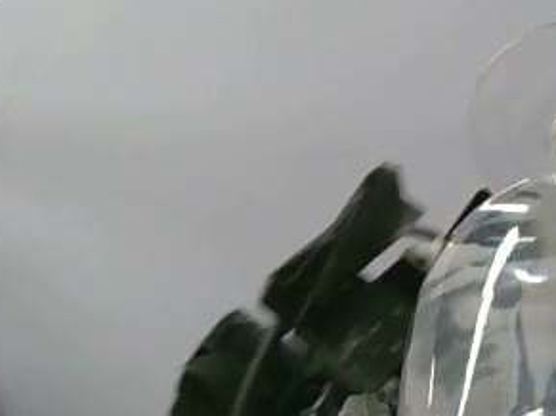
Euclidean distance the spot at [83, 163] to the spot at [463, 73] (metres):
0.347
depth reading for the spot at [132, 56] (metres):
0.778
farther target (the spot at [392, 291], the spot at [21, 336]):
spot at [21, 336]
